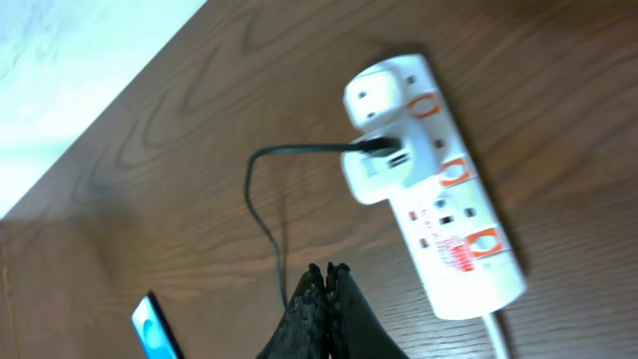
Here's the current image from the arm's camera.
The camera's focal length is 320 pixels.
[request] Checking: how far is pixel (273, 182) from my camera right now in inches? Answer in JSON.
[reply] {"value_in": 14.2}
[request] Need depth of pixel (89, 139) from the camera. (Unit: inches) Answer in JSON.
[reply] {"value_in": 23.8}
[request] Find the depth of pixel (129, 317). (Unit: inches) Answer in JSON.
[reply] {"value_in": 21.5}
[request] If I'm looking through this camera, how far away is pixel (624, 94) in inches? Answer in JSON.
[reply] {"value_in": 8.0}
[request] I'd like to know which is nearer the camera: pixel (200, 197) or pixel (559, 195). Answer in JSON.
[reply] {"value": "pixel (559, 195)"}
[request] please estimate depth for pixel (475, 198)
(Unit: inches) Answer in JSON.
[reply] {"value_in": 9.1}
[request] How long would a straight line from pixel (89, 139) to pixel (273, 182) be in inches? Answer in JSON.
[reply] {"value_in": 18.1}
